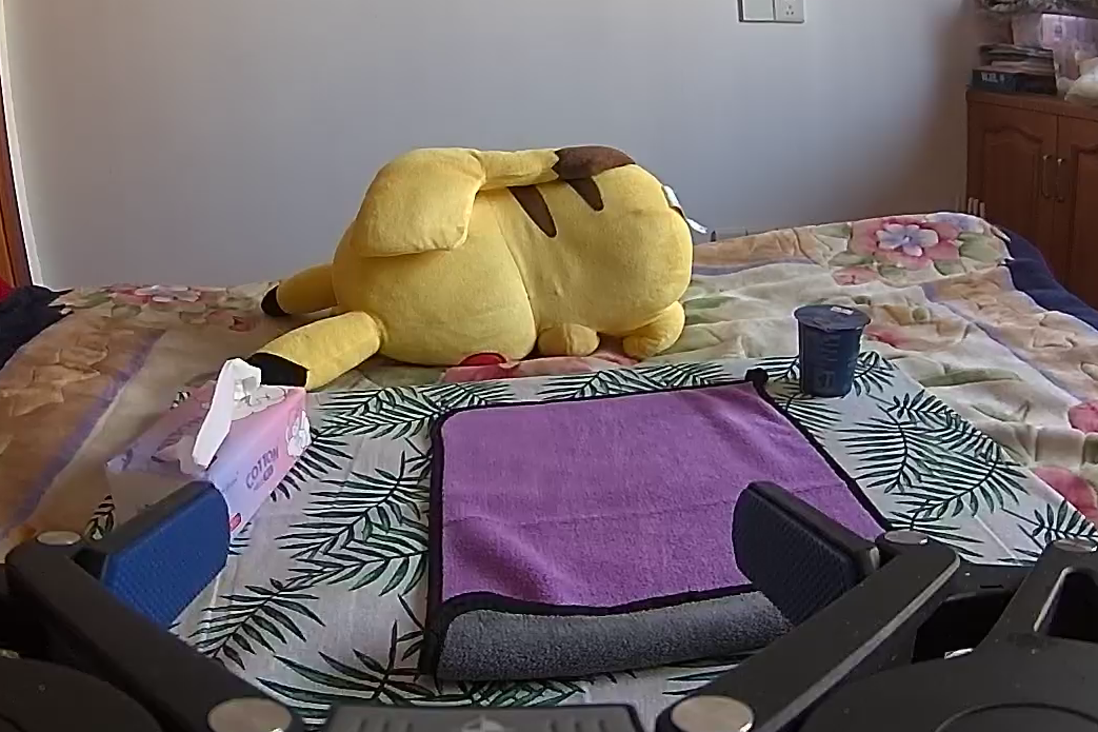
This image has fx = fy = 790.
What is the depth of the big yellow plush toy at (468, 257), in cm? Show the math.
True size ≈ 21.5 cm
Edge pixels: (459, 149), (477, 354)
Size in pixels = √((477 − 459)² + (354 − 149)²) = 206 px
Depth = focal length × true size / size in pixels = 790 × 21.5 / 206 = 82.5 cm
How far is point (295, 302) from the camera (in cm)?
95.0
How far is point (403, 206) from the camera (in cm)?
76.2
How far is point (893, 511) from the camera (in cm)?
45.3
